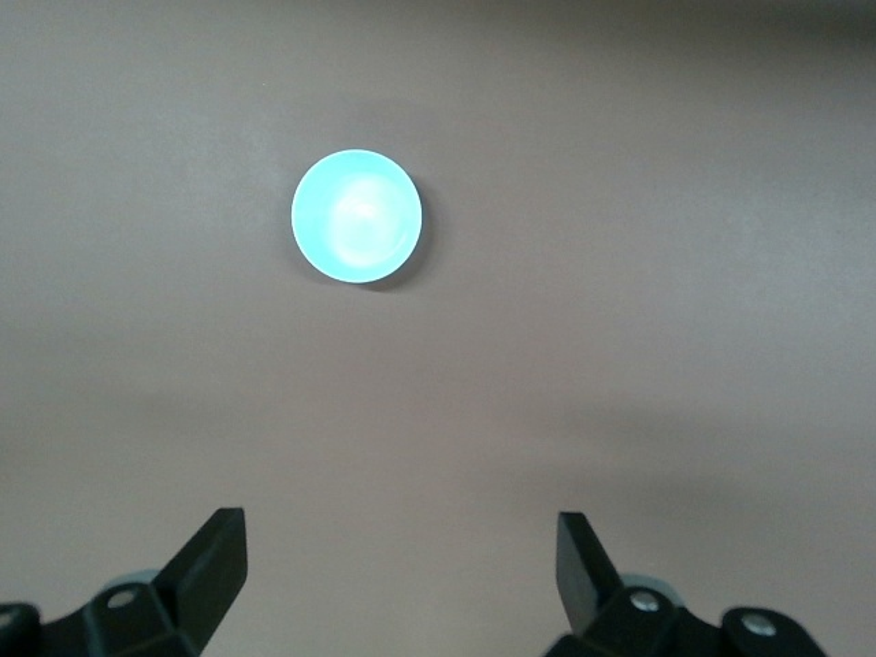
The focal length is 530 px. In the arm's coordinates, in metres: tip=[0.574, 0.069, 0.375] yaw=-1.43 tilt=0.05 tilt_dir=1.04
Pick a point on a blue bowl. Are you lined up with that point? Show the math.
Blue bowl: pixel (356, 216)
Spot straight below the gripper: (442, 358)
Error right in the image ≈ -0.080 m
Error up in the image ≈ 0.141 m
Image right, in the arm's axes = (cos(yaw), sin(yaw)) = (cos(-1.43), sin(-1.43)) = (0.140, -0.990)
Image up, in the arm's axes = (-sin(yaw), cos(yaw)) = (0.990, 0.140)
Move = error right × image right + error up × image up = -0.080 × (0.140, -0.990) + 0.141 × (0.990, 0.140) = (0.128, 0.099) m
Goal = tip + move = (0.574, 0.069) + (0.128, 0.099) = (0.702, 0.168) m
Distance to move = √(0.128² + 0.099²) = 0.162 m
Lined up (within 0.02 m)? 0.162 ≥ 0.02, so no
